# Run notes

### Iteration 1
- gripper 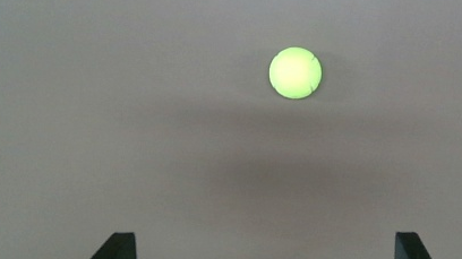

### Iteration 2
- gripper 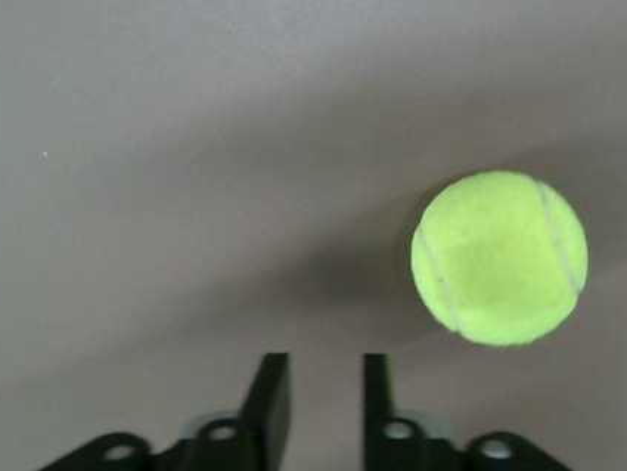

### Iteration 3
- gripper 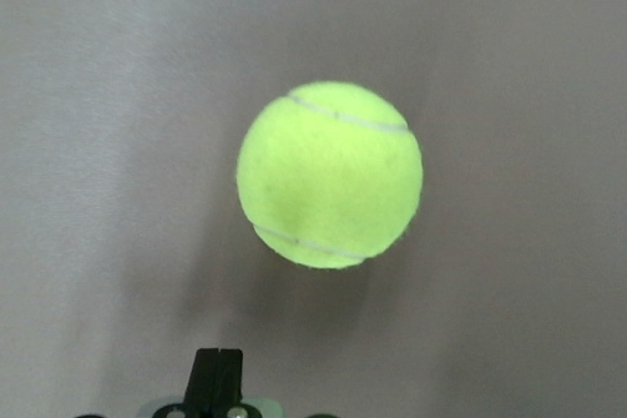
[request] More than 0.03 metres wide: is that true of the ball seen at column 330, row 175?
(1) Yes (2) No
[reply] 1
